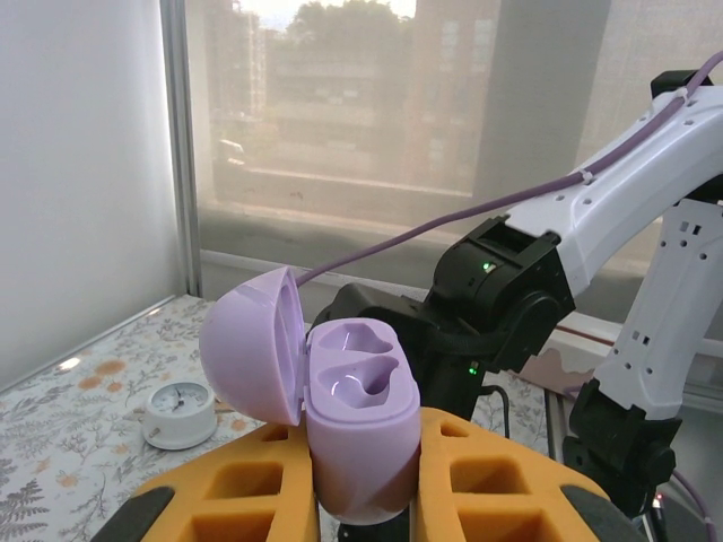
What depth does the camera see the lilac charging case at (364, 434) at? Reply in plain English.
Depth: 6.9 cm.

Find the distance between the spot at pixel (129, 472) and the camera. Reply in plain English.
Depth: 49.2 cm.

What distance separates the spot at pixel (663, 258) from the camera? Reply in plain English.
That's 39.8 cm.

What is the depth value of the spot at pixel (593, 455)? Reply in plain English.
About 45.6 cm from the camera.

